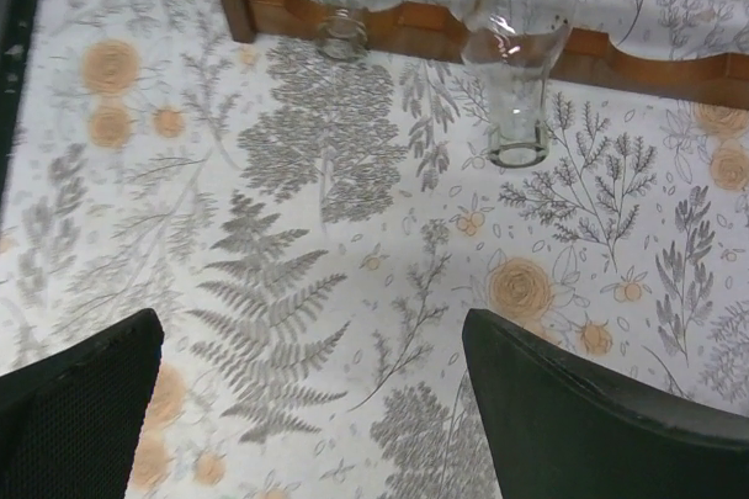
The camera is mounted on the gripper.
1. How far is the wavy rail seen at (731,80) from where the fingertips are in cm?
31.9
